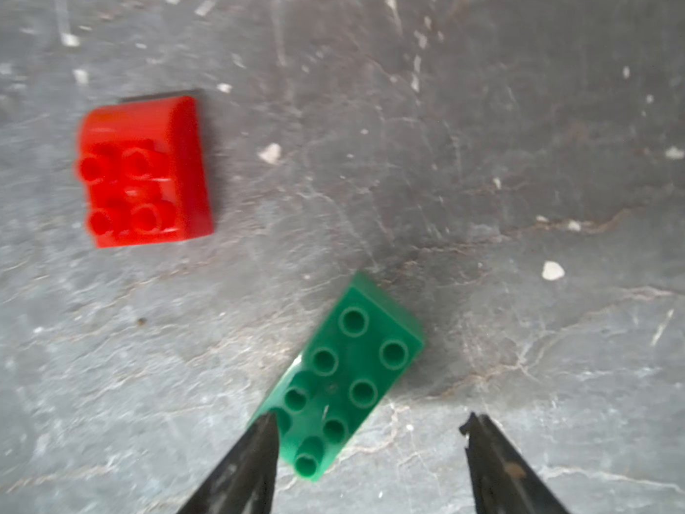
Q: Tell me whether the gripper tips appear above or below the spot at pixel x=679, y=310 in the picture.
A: below
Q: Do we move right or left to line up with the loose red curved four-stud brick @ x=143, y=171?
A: left
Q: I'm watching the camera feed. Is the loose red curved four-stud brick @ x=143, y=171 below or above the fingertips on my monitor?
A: above
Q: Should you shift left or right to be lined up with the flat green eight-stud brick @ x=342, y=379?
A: left
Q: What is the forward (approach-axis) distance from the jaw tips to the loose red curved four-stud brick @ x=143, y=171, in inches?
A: ~1.6 in
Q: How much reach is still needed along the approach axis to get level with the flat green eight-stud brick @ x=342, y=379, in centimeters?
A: ~1.3 cm
